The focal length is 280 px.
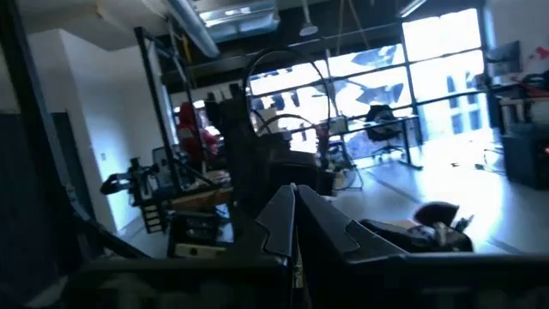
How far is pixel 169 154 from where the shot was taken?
1.730m

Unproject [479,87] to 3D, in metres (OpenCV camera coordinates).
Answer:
(2.648, -0.849, 3.550)

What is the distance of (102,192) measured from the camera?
1.415m

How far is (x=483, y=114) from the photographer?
428.8 centimetres

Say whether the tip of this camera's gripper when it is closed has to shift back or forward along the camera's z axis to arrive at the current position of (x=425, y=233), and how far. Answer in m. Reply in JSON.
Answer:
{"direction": "forward", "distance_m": 0.362}

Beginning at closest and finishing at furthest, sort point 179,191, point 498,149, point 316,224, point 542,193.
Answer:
point 316,224, point 179,191, point 542,193, point 498,149

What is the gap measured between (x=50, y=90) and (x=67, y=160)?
35.54 inches

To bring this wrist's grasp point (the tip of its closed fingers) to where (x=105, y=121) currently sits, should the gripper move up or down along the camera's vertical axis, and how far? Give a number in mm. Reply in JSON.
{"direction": "up", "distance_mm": 429}

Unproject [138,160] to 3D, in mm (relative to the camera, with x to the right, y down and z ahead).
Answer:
(-844, 43, 1749)

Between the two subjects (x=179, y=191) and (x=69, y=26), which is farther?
(x=69, y=26)

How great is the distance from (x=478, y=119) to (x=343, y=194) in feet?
8.750

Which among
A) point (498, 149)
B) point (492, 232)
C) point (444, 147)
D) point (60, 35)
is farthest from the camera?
point (444, 147)

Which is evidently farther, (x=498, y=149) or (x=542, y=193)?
(x=498, y=149)

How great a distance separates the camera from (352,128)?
14.654ft

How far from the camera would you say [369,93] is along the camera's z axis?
176.22 inches

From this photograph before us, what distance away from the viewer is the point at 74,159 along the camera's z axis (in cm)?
298.4

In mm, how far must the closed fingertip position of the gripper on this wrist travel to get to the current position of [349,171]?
3931

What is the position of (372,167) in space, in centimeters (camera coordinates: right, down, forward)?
(157.6, 22.9, 440.9)

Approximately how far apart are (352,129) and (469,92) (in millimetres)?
1878

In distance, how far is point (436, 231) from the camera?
0.457 metres

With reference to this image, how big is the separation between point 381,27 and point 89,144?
4.389 m

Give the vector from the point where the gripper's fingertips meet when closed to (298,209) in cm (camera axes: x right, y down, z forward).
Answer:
(-0.2, -0.1, -2.0)

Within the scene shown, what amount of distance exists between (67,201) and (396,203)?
2893 millimetres

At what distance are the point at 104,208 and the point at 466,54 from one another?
5.491 metres

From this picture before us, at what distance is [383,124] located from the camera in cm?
441.1

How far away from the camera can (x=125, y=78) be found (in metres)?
3.900

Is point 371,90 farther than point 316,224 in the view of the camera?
Yes
